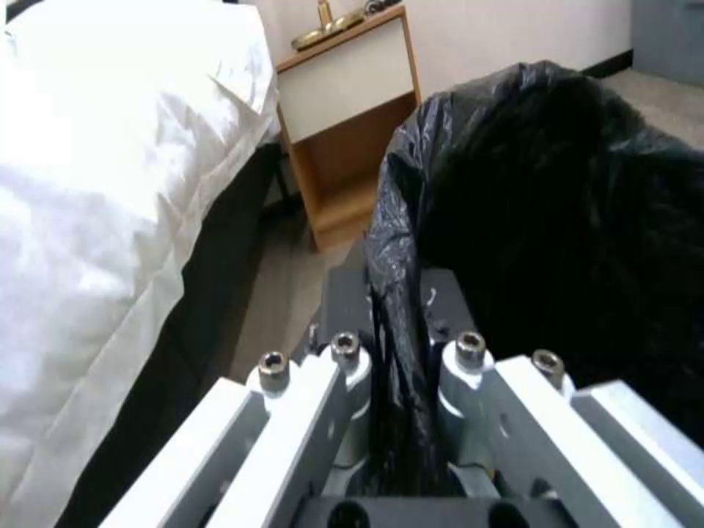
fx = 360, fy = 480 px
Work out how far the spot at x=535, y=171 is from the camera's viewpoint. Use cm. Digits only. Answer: 17.7
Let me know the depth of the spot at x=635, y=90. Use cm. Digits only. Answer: 120.9
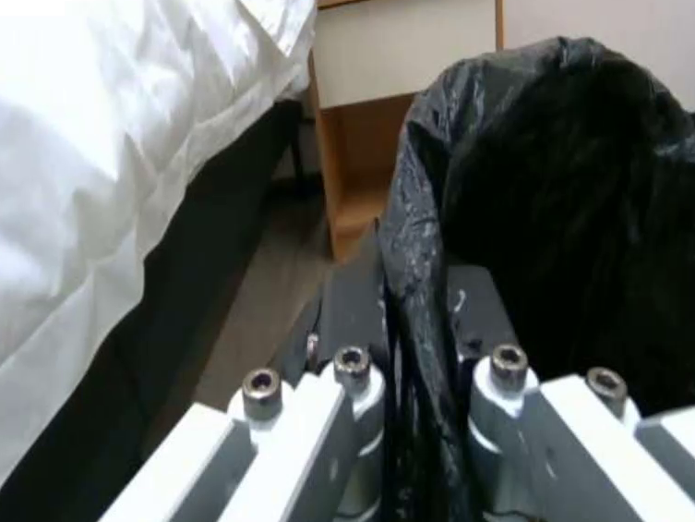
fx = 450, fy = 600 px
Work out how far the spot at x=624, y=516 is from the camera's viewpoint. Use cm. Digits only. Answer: 6.1
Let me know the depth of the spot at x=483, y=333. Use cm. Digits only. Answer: 10.1
